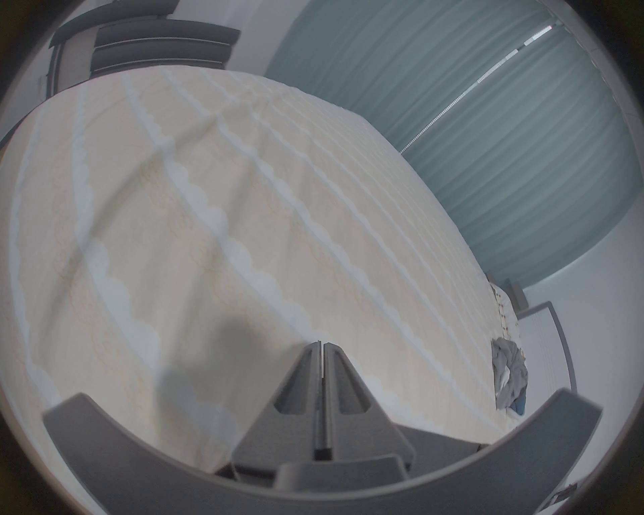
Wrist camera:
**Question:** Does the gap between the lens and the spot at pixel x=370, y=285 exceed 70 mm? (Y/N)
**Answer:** Y

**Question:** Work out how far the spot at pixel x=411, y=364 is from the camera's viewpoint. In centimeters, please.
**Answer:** It's about 15.5 cm away.

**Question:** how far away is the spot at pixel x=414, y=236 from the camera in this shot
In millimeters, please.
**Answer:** About 316 mm.

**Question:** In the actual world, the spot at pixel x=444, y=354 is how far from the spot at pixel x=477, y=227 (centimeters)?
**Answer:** Best guess: 147.0 cm.

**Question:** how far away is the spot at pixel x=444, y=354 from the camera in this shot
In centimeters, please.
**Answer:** Somewhere near 20.2 cm.

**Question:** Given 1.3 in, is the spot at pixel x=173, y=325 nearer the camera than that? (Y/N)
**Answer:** N

